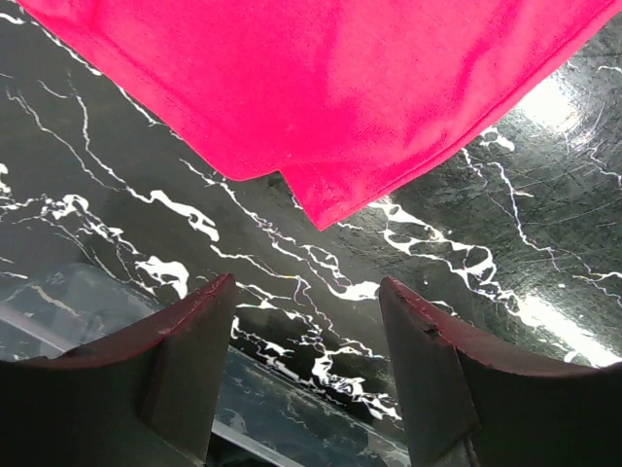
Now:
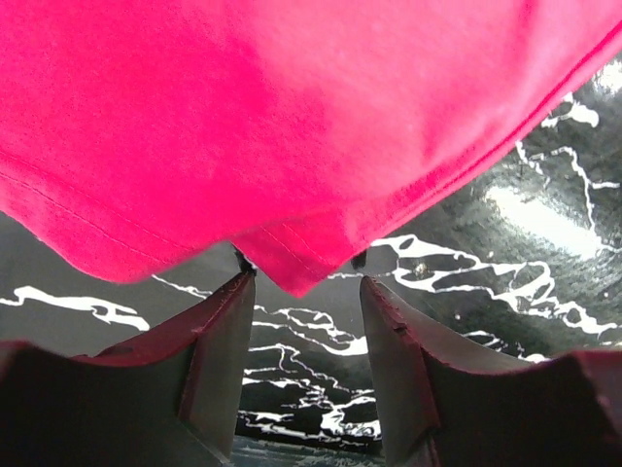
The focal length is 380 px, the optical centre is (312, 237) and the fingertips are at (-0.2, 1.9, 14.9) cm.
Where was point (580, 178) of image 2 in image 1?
[507, 185]
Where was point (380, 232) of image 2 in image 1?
[377, 193]
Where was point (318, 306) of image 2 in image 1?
[330, 248]
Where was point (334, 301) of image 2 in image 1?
[341, 246]
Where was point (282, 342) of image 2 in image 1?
[300, 275]
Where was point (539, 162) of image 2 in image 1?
[480, 169]
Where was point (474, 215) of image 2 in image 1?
[439, 198]
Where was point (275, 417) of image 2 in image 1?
[279, 351]
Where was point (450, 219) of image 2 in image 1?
[423, 198]
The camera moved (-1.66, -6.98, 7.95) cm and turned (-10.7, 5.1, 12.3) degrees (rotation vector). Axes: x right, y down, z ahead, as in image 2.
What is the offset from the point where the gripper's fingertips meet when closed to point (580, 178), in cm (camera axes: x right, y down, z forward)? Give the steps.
Same point in image 1: (507, 185)
Lens distortion: small
Corrected for the turn = (507, 185) rotated by (10.7, -5.1, -12.3) degrees = (452, 76)
Disparity in x = 452 - 580 = -128 px
Pixels from centre = 452 - 312 = 140 px
Depth = (focal length * move right - pixels from centre * move ahead) / disparity = (380 * (-1.66) - 140 * 7.95) / (-128) = (-630.8 - 1113) / (-128) = -1743.8 / (-128) = 13.6 cm
Right of the camera = (x - centre x) * depth / focal length = (580 - 312) * 13.6 / 380 = 9.6 cm
Down from the camera = (y - centre y) * depth / focal length = (178 - 237) * 13.6 / 380 = -2.1 cm
From the fingertips = (right, down, depth) - fingertips = (9.6, -2.1, 13.6) - (-0.2, 1.9, 14.9) = (9.8, -4.0, -1.3) cm
Would the fingertips close on that exact spot? no
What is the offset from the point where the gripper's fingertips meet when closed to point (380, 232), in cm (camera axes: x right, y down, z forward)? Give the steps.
Same point in image 1: (377, 193)
Lens distortion: small
Corrected for the turn = (377, 193) rotated by (10.7, -5.1, -12.3) degrees = (326, 110)
Disparity in y = 110 - 232 = -122 px
Pixels from centre = 110 - 237 = -127 px
Depth = (focal length * move down - pixels from centre * move ahead) / disparity = (380 * (-6.98) - (-127) * 7.95) / (-122) = (-2652.4 - (-1009.65)) / (-122) = -1642.75 / (-122) = 13.5 cm
Right of the camera = (x - centre x) * depth / focal length = (380 - 312) * 13.5 / 380 = 2.4 cm
Down from the camera = (y - centre y) * depth / focal length = (232 - 237) * 13.5 / 380 = -0.2 cm
From the fingertips = (right, down, depth) - fingertips = (2.4, -0.2, 13.5) - (-0.2, 1.9, 14.9) = (2.6, -2.1, -1.4) cm
Would the fingertips close on that exact spot? no
